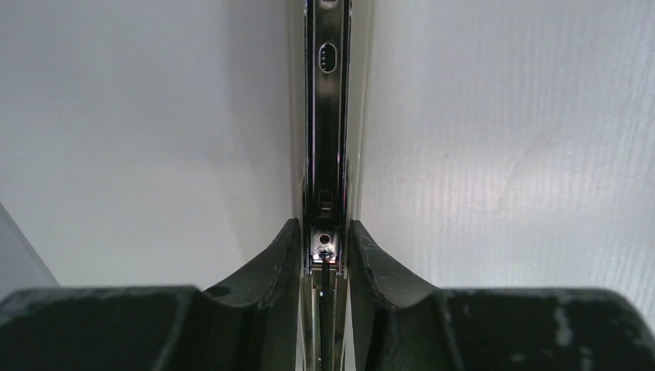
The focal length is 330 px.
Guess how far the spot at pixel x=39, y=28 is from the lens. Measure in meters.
0.151 m.
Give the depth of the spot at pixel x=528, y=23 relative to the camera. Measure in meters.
0.136 m.
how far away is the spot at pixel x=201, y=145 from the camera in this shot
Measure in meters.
0.172 m.
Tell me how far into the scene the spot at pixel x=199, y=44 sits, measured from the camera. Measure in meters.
0.149 m.
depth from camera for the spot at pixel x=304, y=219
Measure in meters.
0.140 m.
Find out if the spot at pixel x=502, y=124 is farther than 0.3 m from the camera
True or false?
False.
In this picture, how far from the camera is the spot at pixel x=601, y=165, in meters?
0.161 m.
